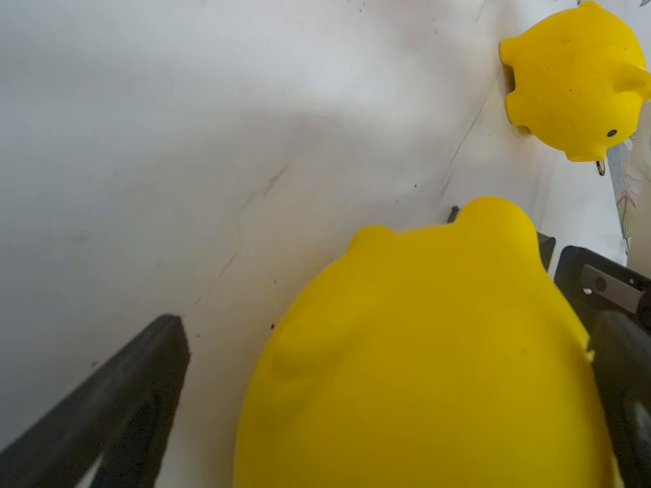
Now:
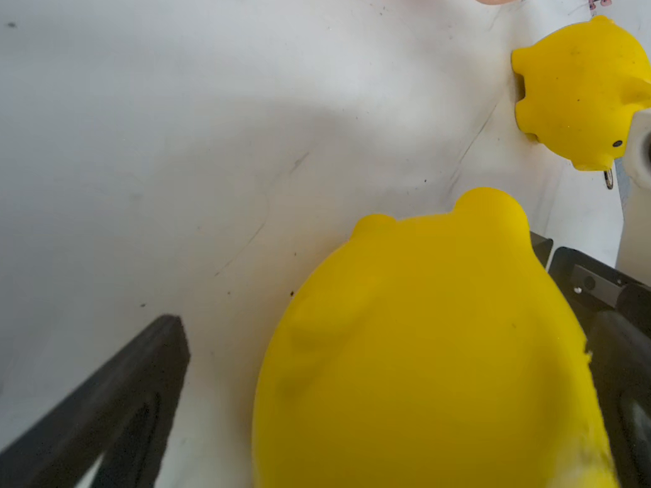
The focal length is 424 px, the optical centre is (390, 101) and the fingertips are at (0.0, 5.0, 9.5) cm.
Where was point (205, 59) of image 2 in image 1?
[162, 70]
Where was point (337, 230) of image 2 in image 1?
[324, 245]
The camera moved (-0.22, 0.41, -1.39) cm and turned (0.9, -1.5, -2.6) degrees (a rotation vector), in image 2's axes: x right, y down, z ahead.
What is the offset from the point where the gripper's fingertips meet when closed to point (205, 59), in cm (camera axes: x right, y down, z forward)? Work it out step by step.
Same point in image 1: (162, 70)
Lens distortion: small
Without the rotation = (162, 70) rotated by (-0.9, 1.5, 2.6) degrees = (178, 67)
Parallax in x = 178 − 205 = -27 px
Pixels from centre = 178 − 390 = -212 px
Depth = (focal length × move right − pixels from centre × move ahead) ÷ parallax = (424 × (-0.22) − (-212) × (-1.39)) ÷ (-27) = (-93.28 − 294.68) ÷ (-27) = -387.96 ÷ (-27) = 14.4 cm
Right of the camera = (x − centre x) × depth ÷ focal length = (205 − 390) × 14.4 ÷ 424 = -6.3 cm
Down from the camera = (y − centre y) × depth ÷ focal length = (59 − 101) × 14.4 ÷ 424 = -1.4 cm
Offset = (right, down, depth) − fingertips = (-6.3, -1.4, 14.4) − (0.0, 5.0, 9.5) = (-6.3, -6.4, 4.9) cm
If I closed now, would that point be between the fingertips? no
